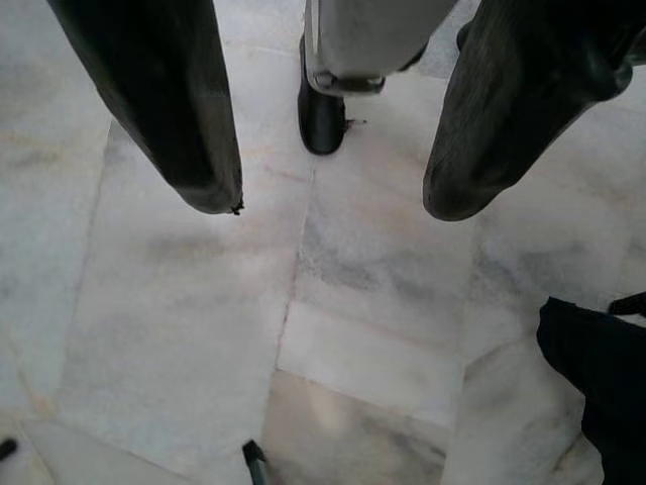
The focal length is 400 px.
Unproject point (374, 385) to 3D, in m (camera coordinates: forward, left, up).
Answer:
(0.632, -0.080, -0.210)

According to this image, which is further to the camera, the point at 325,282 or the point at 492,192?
the point at 325,282

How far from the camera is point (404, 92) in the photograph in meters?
0.612

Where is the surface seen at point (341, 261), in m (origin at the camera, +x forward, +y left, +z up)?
(0.620, -0.028, -0.015)

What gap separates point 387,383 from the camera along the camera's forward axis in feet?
2.078

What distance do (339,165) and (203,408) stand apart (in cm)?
42.8

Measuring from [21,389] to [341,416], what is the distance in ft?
1.607

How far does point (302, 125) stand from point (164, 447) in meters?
0.534

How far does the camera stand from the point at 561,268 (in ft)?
2.098

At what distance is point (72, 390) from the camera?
24.20 inches

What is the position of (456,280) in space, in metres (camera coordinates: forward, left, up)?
(0.632, -0.208, -0.046)

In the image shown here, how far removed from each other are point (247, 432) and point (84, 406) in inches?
9.99

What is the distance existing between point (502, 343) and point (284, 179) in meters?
0.428

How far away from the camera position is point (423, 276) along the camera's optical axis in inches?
24.74

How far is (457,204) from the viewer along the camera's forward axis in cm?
9.2

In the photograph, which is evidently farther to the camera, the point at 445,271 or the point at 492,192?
the point at 445,271

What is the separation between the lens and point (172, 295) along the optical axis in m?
0.615

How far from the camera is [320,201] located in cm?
61.4

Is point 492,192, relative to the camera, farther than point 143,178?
No

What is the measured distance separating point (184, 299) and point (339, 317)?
23.9 centimetres

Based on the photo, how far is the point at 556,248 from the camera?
2.091ft
